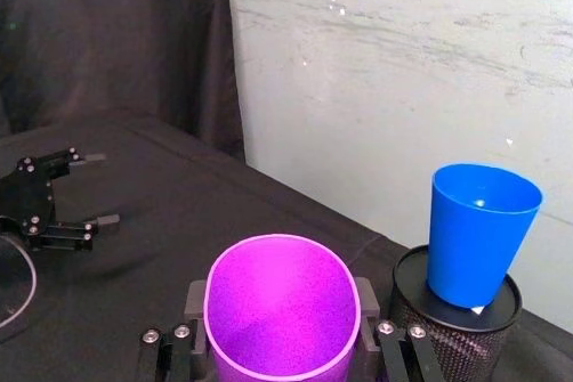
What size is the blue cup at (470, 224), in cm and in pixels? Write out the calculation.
Physical size: about 9.5 cm
Opposite edges: (437, 294), (497, 168)
Apparent size = sqrt((497 - 437)^2 + (294 - 168)^2) = 140 px
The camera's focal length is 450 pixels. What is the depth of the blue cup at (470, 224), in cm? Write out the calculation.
Distance from the camera = focal length * physical size / apparent size = 450 * 9.5 / 140 = 30.5 cm
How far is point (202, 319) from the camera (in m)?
0.15
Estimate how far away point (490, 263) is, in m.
0.27
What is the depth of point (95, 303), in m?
0.43
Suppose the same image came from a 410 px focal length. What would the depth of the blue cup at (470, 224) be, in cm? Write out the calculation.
Distance from the camera = focal length * physical size / apparent size = 410 * 9.5 / 140 = 27.8 cm
